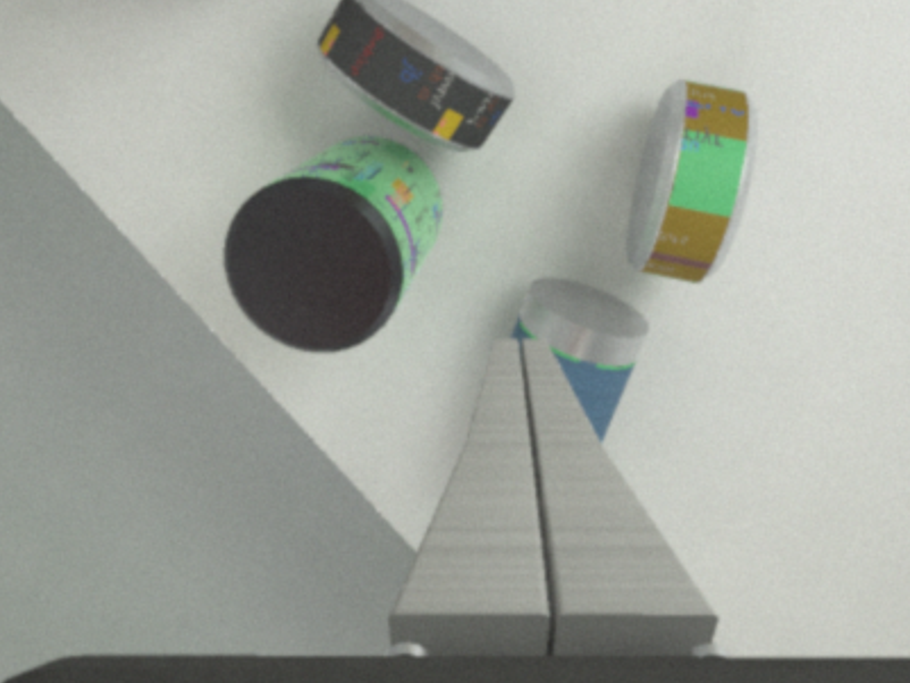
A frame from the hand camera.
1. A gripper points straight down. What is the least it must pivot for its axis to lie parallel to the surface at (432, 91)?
70 deg.
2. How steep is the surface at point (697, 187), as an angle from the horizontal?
9 deg.
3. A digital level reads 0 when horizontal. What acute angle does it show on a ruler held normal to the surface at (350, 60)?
61 deg.
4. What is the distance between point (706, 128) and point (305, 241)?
0.163m.
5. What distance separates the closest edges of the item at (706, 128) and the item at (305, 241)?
0.091m.
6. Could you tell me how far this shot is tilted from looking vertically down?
24 deg.
